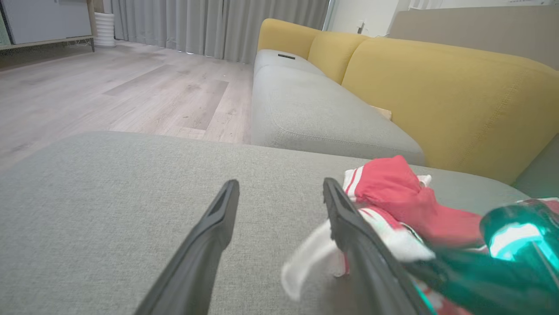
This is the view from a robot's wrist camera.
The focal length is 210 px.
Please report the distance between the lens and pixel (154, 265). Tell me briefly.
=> The distance from the camera to pixel (154, 265) is 17.9 centimeters.
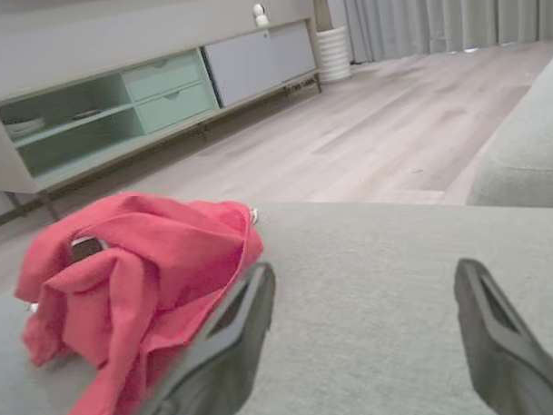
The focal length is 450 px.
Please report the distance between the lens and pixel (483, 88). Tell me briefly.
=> The distance from the camera to pixel (483, 88) is 219.1 centimeters.
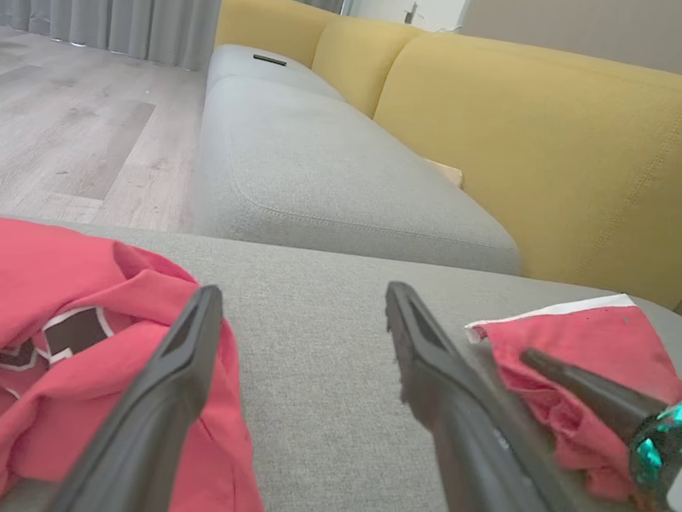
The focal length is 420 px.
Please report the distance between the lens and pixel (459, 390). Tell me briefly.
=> The distance from the camera to pixel (459, 390) is 7.5 centimeters.
